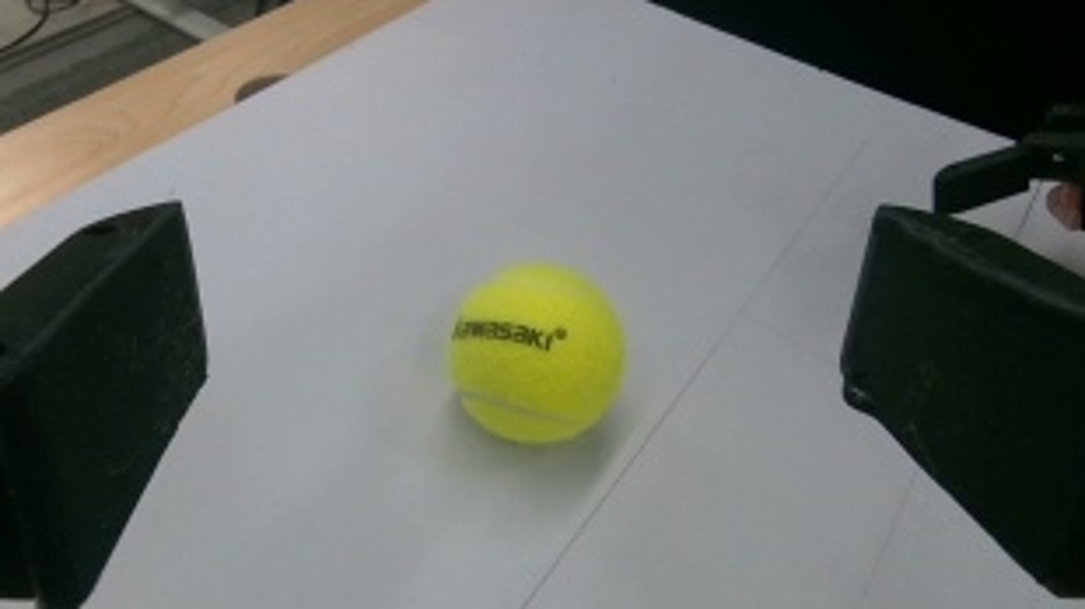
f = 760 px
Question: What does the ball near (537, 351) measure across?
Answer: 2.5 inches

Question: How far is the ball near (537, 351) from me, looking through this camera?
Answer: 10.2 inches

